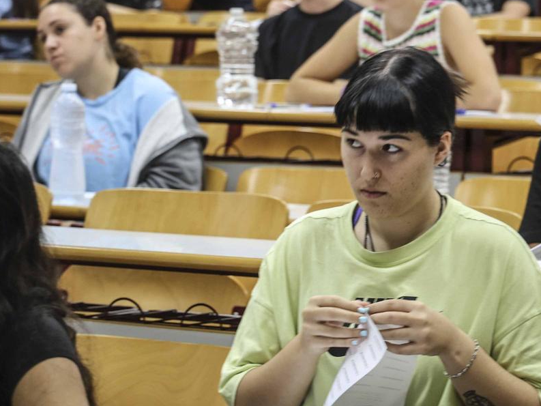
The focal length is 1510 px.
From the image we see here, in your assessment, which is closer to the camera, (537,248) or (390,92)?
(390,92)

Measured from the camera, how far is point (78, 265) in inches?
134

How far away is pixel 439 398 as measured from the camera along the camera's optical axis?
2.27 metres

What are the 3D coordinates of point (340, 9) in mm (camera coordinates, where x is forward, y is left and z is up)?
(5650, -264, 726)

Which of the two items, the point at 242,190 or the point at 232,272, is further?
the point at 242,190

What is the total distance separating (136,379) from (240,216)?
1.20m

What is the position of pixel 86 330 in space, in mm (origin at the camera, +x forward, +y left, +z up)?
(2875, 347, -241)

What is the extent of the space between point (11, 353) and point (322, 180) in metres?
2.36

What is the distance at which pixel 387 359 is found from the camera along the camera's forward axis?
2.18 metres

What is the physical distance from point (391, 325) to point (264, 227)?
1556mm

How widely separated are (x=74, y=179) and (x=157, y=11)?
338cm

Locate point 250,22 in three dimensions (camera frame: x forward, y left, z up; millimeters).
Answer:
(6938, 94, 829)

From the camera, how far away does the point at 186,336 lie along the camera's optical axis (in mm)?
3062

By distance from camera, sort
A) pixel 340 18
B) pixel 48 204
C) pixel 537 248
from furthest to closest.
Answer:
pixel 340 18, pixel 48 204, pixel 537 248

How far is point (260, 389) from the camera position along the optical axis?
2.23 meters

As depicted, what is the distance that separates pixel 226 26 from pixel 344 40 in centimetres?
94

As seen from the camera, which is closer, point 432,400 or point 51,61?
point 432,400

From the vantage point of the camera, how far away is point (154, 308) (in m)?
3.45

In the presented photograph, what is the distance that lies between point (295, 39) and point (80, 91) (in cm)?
142

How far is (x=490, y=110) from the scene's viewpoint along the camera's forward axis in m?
4.70

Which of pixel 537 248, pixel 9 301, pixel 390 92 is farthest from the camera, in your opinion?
pixel 537 248

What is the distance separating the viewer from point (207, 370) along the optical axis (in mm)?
2459

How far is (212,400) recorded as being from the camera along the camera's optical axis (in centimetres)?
246
